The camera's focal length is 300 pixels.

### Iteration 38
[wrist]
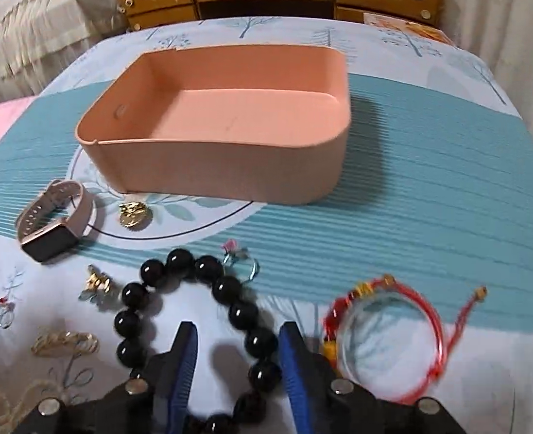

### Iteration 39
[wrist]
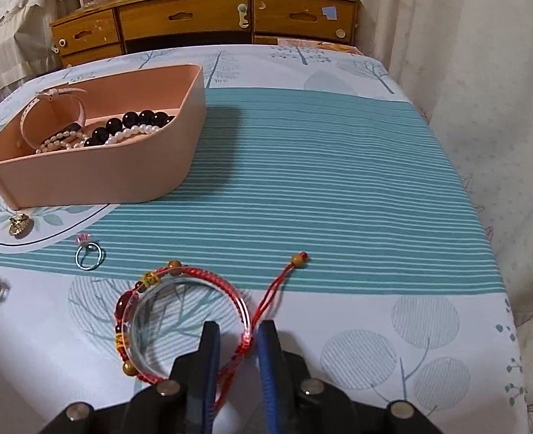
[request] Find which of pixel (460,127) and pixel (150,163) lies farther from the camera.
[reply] Pixel (460,127)
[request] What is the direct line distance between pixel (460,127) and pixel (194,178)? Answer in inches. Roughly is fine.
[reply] ~13 inches
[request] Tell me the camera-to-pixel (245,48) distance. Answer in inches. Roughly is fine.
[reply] ~16 inches
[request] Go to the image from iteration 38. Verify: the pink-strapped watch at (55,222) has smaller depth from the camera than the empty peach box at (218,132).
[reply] Yes
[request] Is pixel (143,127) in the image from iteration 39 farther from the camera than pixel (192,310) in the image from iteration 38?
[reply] Yes
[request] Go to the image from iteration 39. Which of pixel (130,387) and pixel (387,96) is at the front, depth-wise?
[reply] Pixel (130,387)
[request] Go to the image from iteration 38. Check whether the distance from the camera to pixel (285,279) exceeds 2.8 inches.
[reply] Yes
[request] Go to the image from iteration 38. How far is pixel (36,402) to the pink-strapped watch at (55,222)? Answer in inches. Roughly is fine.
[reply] ~5 inches
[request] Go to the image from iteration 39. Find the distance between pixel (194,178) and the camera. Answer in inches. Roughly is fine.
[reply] ~8 inches
